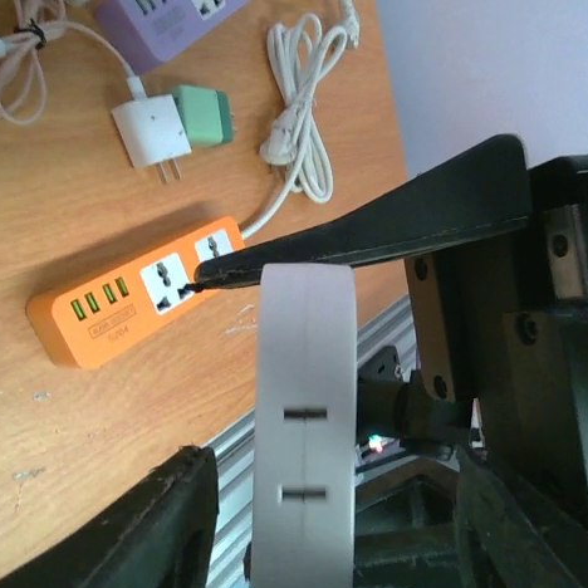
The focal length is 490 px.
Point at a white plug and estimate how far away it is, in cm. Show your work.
Position in the image: (150, 122)
Opposite edges: (127, 149), (184, 128)
Span in pixels = √((184 − 127)² + (149 − 128)²) = 61 px
True span ≈ 4.2 cm
Depth = focal length × true span ÷ span in pixels = 490 × 4.2 ÷ 61 = 33.7 cm
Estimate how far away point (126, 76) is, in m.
0.348
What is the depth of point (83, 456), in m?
0.315
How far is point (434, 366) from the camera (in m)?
0.165
